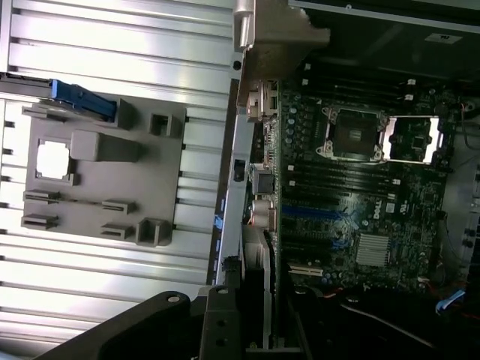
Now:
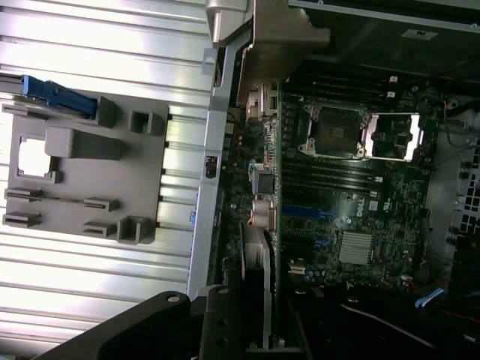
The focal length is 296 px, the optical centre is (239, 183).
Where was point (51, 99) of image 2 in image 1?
[76, 102]
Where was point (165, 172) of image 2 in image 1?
[182, 175]
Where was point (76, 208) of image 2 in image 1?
[94, 210]
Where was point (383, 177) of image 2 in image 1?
[401, 179]
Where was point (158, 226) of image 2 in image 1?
[175, 228]
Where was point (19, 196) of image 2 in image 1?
[37, 199]
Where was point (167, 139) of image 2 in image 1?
[184, 141]
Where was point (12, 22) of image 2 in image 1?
[30, 25]
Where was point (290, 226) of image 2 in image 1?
[307, 228]
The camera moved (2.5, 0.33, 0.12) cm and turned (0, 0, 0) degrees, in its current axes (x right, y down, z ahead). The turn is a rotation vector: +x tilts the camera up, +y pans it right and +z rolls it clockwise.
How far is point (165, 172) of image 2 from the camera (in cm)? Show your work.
Same point in image 1: (182, 175)
Lens distortion: small
Without the rotation = (182, 175) rotated by (0, 0, 0) degrees = (182, 175)
Parallax in x = 182 - 165 = 17 px
Pixels from centre = 182 - 239 = -57 px
Depth = (focal length * move right - pixels from centre * move ahead) / parallax = (296 * 2.5 - (-57) * 0.12) / 17 = (740 - (-6.84)) / 17 = 746.84 / 17 = 43.9 cm
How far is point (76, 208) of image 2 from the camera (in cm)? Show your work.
Same point in image 1: (94, 210)
Lens distortion: small
Without the rotation = (94, 210) rotated by (0, 0, 0) degrees = (94, 210)
Parallax in x = 94 - 76 = 18 px
Pixels from centre = 94 - 239 = -145 px
Depth = (focal length * move right - pixels from centre * move ahead) / parallax = (296 * 2.5 - (-145) * 0.12) / 18 = (740 - (-17.4)) / 18 = 757.4 / 18 = 42.1 cm
